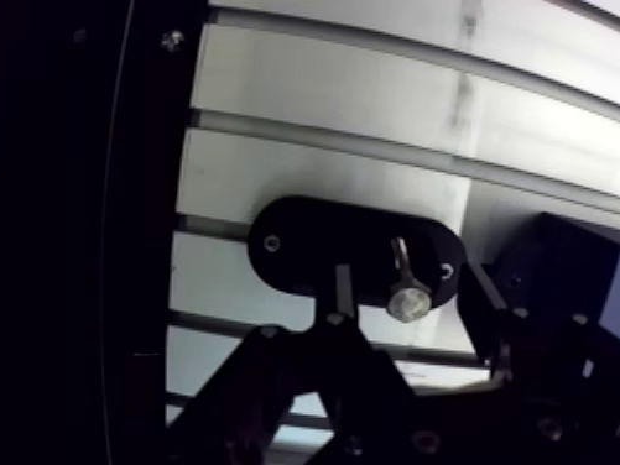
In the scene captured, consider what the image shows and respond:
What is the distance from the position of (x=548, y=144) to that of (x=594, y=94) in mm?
40

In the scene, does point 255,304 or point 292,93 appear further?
point 255,304

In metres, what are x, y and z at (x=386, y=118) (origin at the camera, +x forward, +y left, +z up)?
(0.213, -0.035, 0.053)

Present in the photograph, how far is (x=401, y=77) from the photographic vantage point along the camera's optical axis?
208mm

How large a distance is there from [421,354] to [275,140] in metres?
0.134

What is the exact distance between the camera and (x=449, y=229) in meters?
0.225

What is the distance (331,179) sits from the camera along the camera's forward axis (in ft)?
0.720

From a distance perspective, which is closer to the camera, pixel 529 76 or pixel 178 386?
pixel 529 76

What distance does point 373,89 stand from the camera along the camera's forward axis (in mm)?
210

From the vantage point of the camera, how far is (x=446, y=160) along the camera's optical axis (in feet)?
0.727

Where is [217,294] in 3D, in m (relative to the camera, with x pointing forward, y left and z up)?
(0.230, 0.046, -0.031)

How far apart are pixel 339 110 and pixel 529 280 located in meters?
0.124

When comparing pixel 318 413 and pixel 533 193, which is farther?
pixel 318 413

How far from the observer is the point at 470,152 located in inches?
8.53

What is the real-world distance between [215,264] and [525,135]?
165mm

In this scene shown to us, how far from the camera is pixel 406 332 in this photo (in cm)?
23.6

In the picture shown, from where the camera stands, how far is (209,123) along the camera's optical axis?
0.712 feet

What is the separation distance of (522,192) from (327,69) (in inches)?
4.48

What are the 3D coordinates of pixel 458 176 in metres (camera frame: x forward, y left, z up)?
(0.220, -0.071, 0.027)

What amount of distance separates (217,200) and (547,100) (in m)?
0.171

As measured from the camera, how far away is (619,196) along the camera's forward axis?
0.223 metres
